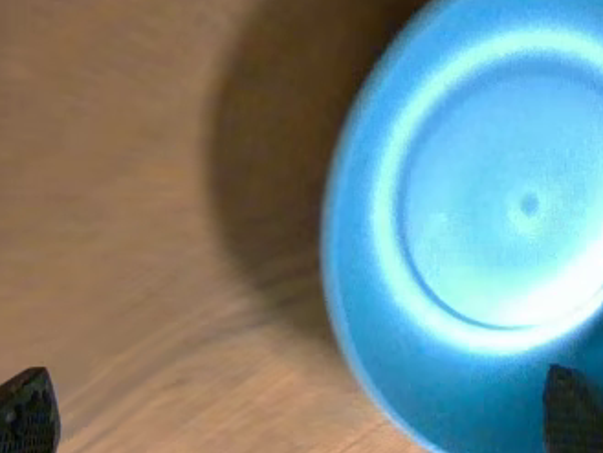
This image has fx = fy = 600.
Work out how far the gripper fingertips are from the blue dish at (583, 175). 8.2 inches
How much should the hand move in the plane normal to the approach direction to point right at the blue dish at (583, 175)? right: 5.0 inches and down: 1.2 inches
